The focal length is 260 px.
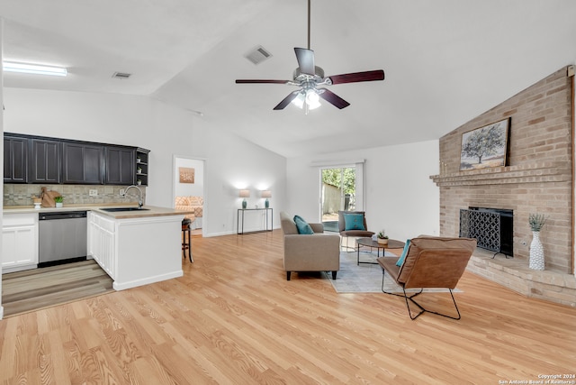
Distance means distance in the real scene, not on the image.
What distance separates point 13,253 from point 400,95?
6.34 m

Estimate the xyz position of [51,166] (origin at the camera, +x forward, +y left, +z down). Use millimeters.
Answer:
(4297, 3941, -435)

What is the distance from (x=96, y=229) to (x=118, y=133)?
2.26 metres

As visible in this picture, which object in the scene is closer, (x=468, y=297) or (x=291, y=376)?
(x=291, y=376)

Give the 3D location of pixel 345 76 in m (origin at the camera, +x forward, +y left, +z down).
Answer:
(2.42, -0.54, -1.09)

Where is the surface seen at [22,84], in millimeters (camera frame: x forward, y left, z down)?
(4059, 4176, -1702)

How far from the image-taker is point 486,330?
2322 millimetres

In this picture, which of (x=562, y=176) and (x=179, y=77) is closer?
(x=562, y=176)

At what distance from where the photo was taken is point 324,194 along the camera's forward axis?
7.88 metres

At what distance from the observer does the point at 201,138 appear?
22.1 feet

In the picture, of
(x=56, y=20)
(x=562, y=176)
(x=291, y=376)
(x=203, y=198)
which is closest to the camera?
(x=291, y=376)

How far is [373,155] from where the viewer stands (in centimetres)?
651

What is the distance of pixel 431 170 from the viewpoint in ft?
18.0

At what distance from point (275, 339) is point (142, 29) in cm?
345

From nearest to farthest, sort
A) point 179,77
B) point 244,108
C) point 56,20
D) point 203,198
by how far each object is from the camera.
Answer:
point 56,20
point 179,77
point 244,108
point 203,198

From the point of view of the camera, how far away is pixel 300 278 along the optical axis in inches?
145

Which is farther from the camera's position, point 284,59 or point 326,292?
point 284,59

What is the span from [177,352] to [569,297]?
4047mm

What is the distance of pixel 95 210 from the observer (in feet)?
12.9

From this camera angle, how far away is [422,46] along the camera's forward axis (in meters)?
3.16

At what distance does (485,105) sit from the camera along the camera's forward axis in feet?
13.3

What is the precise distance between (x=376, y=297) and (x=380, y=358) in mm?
1179

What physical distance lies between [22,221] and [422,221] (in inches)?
279
